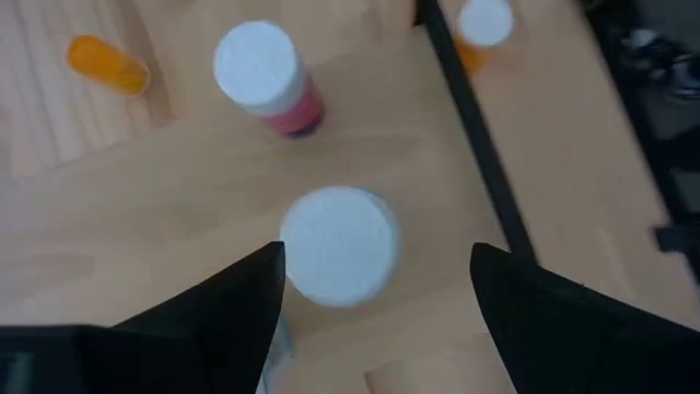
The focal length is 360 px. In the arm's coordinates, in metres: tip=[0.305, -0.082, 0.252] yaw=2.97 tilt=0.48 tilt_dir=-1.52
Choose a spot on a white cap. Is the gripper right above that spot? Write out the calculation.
White cap: at (340, 243)
Going straight down, the gripper lands at: (386, 259)
Gap right in the image ≈ -0.017 m
Gap up in the image ≈ 0.005 m
Image right, in the arm's axes = (cos(yaw), sin(yaw)) = (cos(2.97), sin(2.97)) = (-0.985, 0.171)
Image up, in the arm's axes = (-sin(yaw), cos(yaw)) = (-0.171, -0.985)
Move = gap right * image right + gap up * image up = -0.017 * (-0.985, 0.171) + 0.005 * (-0.171, -0.985) = (0.016, -0.008) m
Target = tip + move = (0.305, -0.082) + (0.016, -0.008) = (0.321, -0.090) m
Distance to move = sqrt(0.016^2 + (-0.008)^2) = 0.018 m
Lined up (within 0.02 m)? 0.018 < 0.02, so yes
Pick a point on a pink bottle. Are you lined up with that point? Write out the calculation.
Pink bottle: at (268, 76)
Going straight down, the gripper lands at: (386, 259)
Gap right in the image ≈ -0.051 m
Gap up in the image ≈ 0.079 m
Image right, in the arm's axes = (cos(yaw), sin(yaw)) = (cos(2.97), sin(2.97)) = (-0.985, 0.171)
Image up, in the arm's axes = (-sin(yaw), cos(yaw)) = (-0.171, -0.985)
Move = gap right * image right + gap up * image up = -0.051 * (-0.985, 0.171) + 0.079 * (-0.171, -0.985) = (0.037, -0.087) m
Target = tip + move = (0.305, -0.082) + (0.037, -0.087) = (0.342, -0.169) m
Distance to move = sqrt(0.037^2 + (-0.087)^2) = 0.095 m
Lined up (within 0.02 m)? 0.095 >= 0.02, so no
